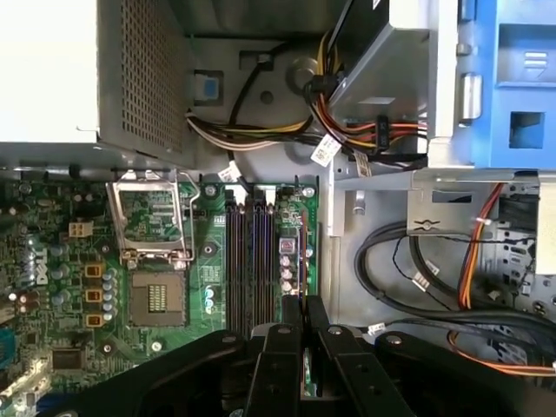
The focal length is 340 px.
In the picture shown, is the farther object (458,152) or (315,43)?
(315,43)

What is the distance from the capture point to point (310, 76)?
259mm

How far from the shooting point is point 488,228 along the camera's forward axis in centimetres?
21.5

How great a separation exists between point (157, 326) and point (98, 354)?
0.164 ft

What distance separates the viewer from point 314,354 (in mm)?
120

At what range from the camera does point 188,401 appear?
3.70 inches

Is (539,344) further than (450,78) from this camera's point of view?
Yes

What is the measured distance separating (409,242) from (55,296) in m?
0.26

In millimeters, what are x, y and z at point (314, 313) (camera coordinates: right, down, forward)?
(15, 42, 142)

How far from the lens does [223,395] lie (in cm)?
10.5

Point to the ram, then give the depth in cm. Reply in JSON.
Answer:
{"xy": [303, 261], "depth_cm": 26.0}

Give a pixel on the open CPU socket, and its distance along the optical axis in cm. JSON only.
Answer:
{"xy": [152, 218], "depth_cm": 24.9}

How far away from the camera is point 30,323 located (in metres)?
0.25

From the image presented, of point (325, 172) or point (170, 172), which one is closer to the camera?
point (170, 172)

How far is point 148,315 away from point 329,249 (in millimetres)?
145

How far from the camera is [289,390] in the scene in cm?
7.9

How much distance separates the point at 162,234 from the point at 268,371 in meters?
0.18

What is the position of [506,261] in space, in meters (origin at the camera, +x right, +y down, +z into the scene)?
(0.178, 0.039, 0.266)

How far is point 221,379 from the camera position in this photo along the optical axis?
0.10 m
